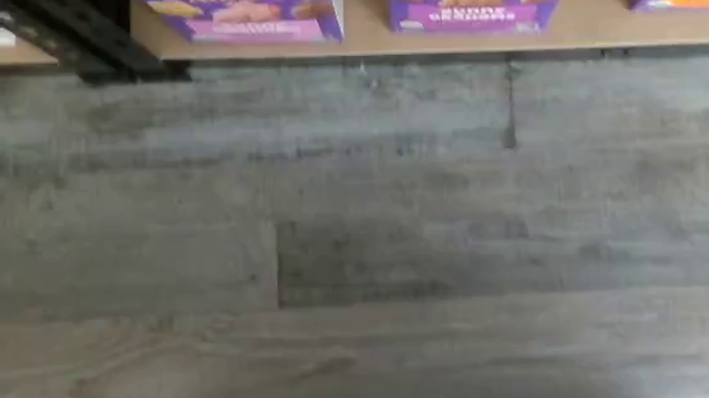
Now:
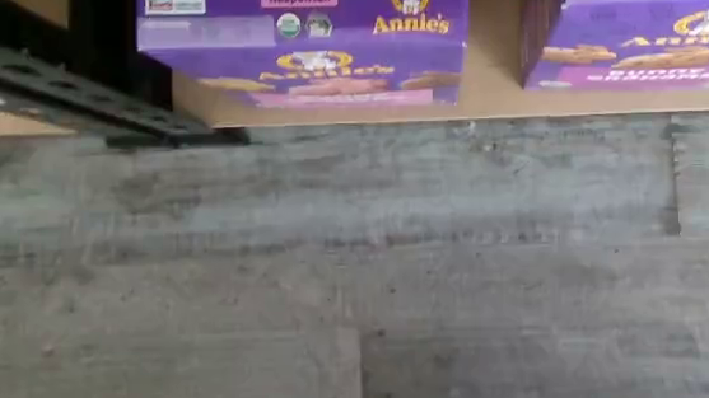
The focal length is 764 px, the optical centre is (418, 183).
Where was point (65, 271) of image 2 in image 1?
[45, 178]
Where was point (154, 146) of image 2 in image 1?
[117, 81]
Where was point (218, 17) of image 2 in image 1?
out of view
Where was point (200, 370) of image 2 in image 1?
[150, 254]
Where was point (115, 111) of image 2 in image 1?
[89, 31]
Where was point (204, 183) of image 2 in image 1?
[155, 111]
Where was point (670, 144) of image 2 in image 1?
[509, 83]
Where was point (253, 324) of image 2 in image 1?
[193, 218]
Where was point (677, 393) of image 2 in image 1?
[513, 265]
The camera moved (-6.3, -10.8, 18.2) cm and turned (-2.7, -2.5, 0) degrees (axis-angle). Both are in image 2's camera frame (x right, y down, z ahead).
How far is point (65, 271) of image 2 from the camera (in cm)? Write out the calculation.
In image 1: (45, 178)
Lens distortion: small
Without the rotation = (45, 178) rotated by (2.7, 2.5, 0) degrees = (85, 142)
Parallax in y = 142 - 271 = -129 px
Pixels from centre = 142 - 183 = -41 px
Depth = (focal length * move down - pixels from centre * move ahead) / parallax = (764 * (-10.8) - (-41) * 18.2) / (-129) = (-8251.2 - (-746.2)) / (-129) = -7505 / (-129) = 58.2 cm
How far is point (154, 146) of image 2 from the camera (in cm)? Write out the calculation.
In image 1: (117, 81)
Lens distortion: small
Without the rotation = (117, 81) rotated by (2.7, 2.5, 0) degrees = (153, 46)
Parallax in y = 46 - 146 = -100 px
Pixels from centre = 46 - 183 = -137 px
Depth = (focal length * move down - pixels from centre * move ahead) / parallax = (764 * (-10.8) - (-137) * 18.2) / (-100) = (-8251.2 - (-2493.4)) / (-100) = -5757.8 / (-100) = 57.6 cm
